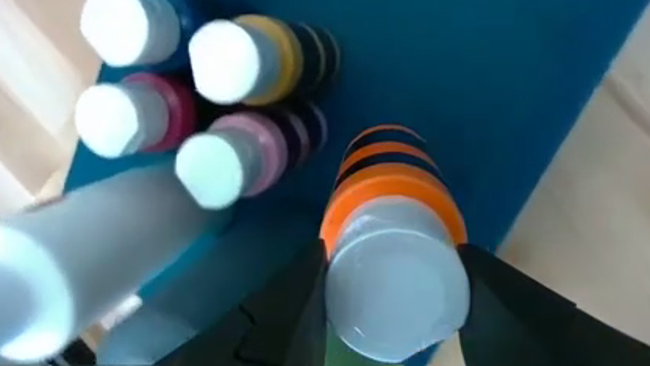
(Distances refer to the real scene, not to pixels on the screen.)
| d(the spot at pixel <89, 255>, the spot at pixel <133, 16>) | 8.2 centimetres |
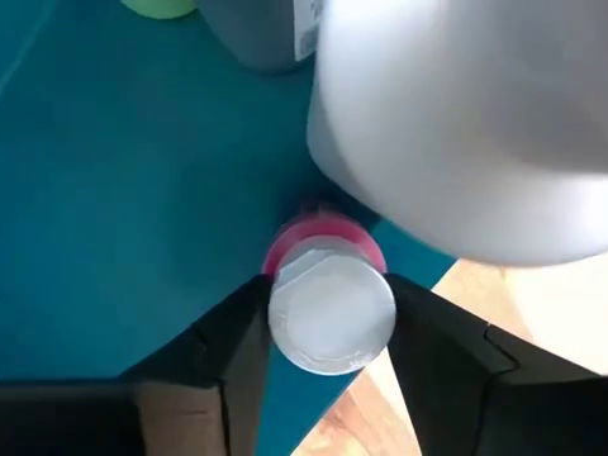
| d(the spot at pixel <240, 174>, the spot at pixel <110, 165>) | 5.7 centimetres |
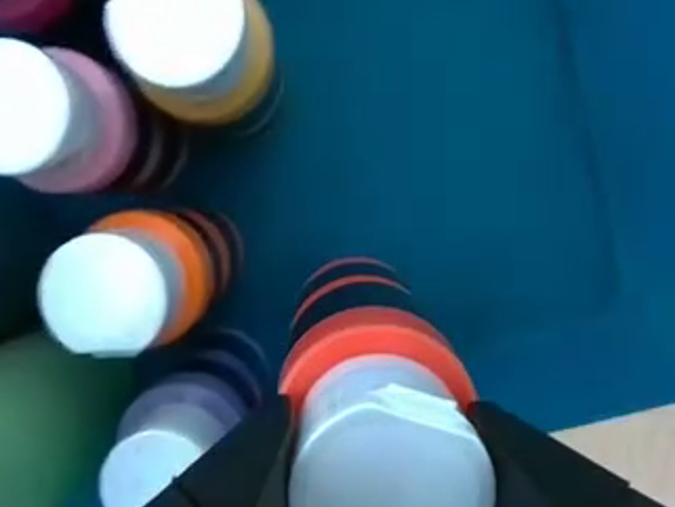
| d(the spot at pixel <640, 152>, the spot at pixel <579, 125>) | 2.8 centimetres |
